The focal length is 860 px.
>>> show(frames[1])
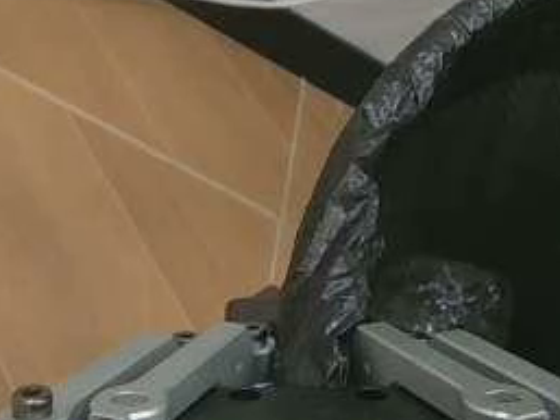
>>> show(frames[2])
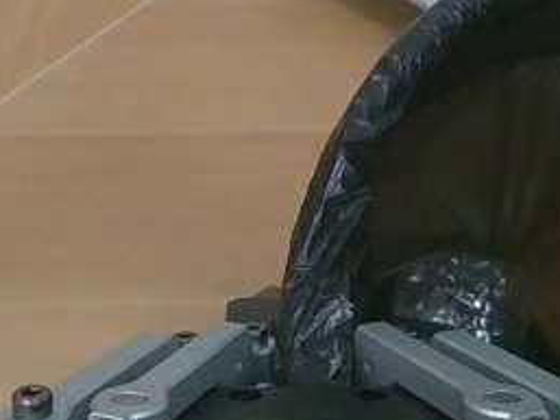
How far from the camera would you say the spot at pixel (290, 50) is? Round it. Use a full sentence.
In this image, the depth of the spot at pixel (290, 50) is roughly 73 centimetres.
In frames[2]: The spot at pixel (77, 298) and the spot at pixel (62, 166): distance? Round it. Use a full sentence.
Measured point to point, the spot at pixel (77, 298) and the spot at pixel (62, 166) are 11 centimetres apart.
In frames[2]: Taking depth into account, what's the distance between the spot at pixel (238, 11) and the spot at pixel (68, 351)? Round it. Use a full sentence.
The vector from the spot at pixel (238, 11) to the spot at pixel (68, 351) has a length of 34 centimetres.
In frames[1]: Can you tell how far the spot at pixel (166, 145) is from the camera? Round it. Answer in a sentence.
The distance between the camera and the spot at pixel (166, 145) comes out to 72 centimetres.
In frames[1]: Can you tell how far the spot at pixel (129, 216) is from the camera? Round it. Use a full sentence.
The camera sees the spot at pixel (129, 216) at a depth of 64 centimetres.
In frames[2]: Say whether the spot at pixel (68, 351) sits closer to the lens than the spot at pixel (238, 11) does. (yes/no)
yes
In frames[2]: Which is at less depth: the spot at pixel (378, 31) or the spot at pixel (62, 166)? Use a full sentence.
Checking the spot at pixel (378, 31) against the spot at pixel (62, 166), the one with less depth is the spot at pixel (62, 166).
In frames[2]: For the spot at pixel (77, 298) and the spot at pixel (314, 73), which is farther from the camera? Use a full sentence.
Between the spot at pixel (77, 298) and the spot at pixel (314, 73), the greater distance from the camera belongs to the spot at pixel (314, 73).
